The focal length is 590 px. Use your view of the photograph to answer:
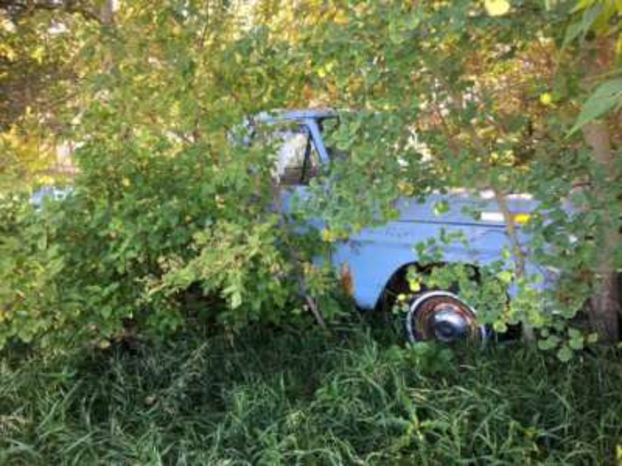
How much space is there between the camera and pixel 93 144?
3.70m

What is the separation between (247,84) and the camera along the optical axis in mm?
3350

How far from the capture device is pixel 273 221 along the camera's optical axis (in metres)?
3.37

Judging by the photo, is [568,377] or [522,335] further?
[522,335]

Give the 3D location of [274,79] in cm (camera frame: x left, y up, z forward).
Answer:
(21, 88, 334)

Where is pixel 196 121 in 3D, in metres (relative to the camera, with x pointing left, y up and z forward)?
(0.66, 0.64, 3.40)

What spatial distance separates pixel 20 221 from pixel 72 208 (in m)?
0.33

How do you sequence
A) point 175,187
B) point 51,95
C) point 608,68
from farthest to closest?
point 51,95 > point 175,187 > point 608,68

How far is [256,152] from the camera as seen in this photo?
3309 millimetres

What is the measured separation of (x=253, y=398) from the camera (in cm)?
323

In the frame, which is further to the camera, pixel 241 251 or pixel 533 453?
pixel 241 251

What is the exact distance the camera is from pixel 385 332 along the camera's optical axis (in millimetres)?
3928

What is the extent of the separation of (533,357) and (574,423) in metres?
0.60

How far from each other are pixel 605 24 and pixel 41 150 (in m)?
4.25

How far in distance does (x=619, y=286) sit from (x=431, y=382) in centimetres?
131

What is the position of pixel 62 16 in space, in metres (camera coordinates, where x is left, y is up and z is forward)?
(2.54, 2.22, 5.99)

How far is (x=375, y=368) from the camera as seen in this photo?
3.22 metres

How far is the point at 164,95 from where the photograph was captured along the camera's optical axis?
3.29 m

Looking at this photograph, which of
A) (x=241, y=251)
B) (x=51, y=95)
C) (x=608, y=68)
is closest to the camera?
(x=608, y=68)

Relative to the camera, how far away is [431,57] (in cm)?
256

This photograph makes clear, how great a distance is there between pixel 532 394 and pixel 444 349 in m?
0.57

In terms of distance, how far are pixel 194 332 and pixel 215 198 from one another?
3.45 feet

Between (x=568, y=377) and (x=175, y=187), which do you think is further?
(x=175, y=187)
